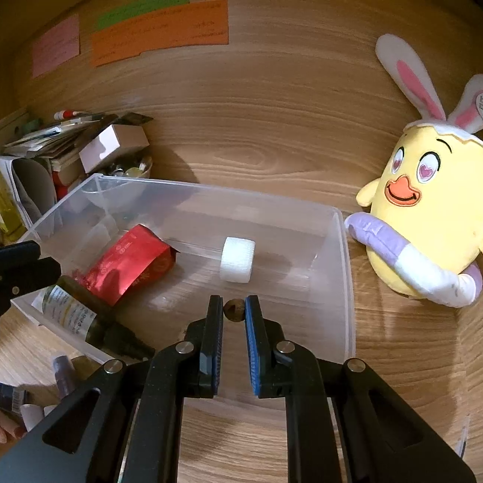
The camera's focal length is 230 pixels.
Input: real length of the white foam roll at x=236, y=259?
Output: 38 millimeters
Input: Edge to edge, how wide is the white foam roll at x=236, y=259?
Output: 26 millimeters
